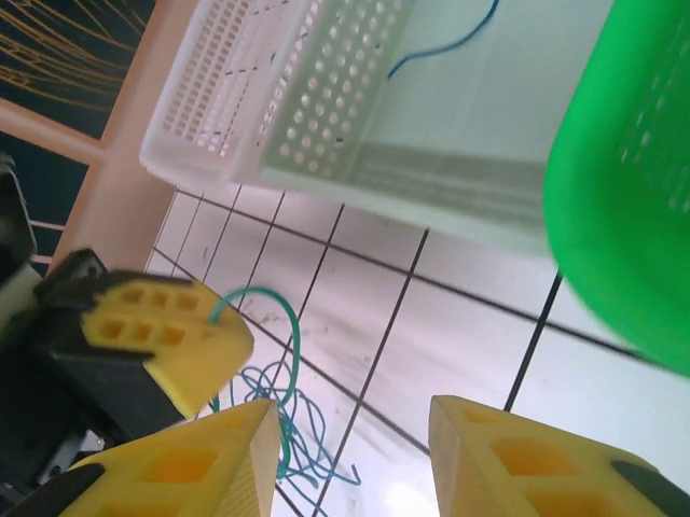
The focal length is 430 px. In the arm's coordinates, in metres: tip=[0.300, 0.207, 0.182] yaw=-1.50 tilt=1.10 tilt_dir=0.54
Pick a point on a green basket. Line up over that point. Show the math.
Green basket: pixel (617, 187)
Spot straight below the gripper: (588, 444)
Error right in the image ~ 0.053 m
Error up in the image ~ 0.081 m
Image right, in the arm's axes = (cos(yaw), sin(yaw)) = (cos(-1.50), sin(-1.50)) = (0.071, -0.997)
Image up, in the arm's axes = (-sin(yaw), cos(yaw)) = (0.997, 0.071)
Move = error right * image right + error up * image up = 0.053 * (0.071, -0.997) + 0.081 * (0.997, 0.071) = (0.085, -0.047) m
Target = tip + move = (0.300, 0.207) + (0.085, -0.047) = (0.385, 0.160) m
Distance to move = sqrt(0.085**2 + (-0.047)**2) = 0.097 m
Already lined up (within 0.02 m)? 0.097 >= 0.02, so no
